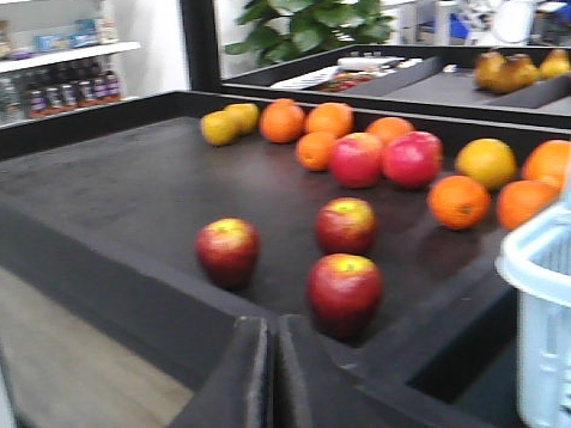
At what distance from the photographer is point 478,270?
0.577 metres

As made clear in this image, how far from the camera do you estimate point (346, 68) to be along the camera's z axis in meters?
2.006

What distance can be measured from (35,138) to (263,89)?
0.591 m

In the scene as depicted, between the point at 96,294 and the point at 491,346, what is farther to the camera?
the point at 96,294

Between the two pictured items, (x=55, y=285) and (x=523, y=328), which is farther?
(x=55, y=285)

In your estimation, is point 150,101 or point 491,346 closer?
point 491,346

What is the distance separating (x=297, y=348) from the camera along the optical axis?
0.334 feet

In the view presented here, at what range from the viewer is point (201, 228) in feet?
2.934

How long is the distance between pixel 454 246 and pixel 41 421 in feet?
3.294

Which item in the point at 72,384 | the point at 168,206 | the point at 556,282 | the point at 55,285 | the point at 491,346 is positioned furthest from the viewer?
the point at 72,384

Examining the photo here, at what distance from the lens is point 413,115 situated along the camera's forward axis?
119.1 cm

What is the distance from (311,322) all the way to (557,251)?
256mm

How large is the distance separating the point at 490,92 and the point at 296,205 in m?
0.895

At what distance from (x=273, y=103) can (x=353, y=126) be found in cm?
24.4

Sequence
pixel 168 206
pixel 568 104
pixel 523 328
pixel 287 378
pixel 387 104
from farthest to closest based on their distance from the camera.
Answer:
pixel 568 104, pixel 387 104, pixel 168 206, pixel 523 328, pixel 287 378

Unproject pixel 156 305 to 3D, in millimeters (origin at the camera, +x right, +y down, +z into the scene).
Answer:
(-136, 97, 619)

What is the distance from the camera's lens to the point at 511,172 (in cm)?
92.8

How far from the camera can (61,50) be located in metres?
3.218

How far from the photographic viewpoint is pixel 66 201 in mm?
1055

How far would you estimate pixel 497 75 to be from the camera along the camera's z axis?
5.108ft

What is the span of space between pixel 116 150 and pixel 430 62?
106.8 centimetres

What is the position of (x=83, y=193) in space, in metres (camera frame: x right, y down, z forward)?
(-0.378, -0.039, 1.099)

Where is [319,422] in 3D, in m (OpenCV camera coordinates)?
(0.004, 0.028, 0.079)
